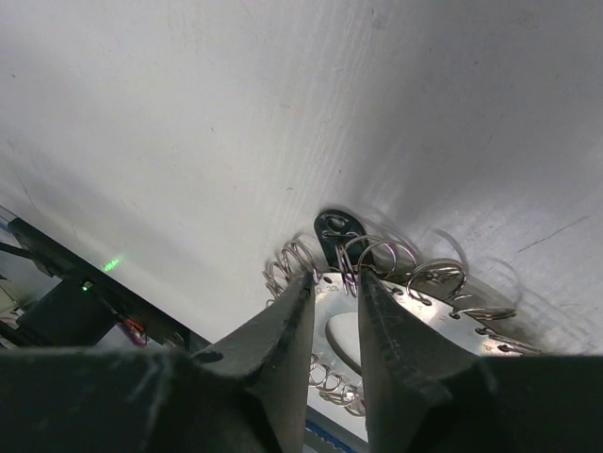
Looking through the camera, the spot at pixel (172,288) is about 30 cm away.
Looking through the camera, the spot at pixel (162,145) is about 18 cm away.
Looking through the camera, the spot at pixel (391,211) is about 14 cm away.
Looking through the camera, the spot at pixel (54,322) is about 37 cm away.
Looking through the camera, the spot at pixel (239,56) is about 13 cm away.
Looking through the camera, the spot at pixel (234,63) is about 13 cm away.
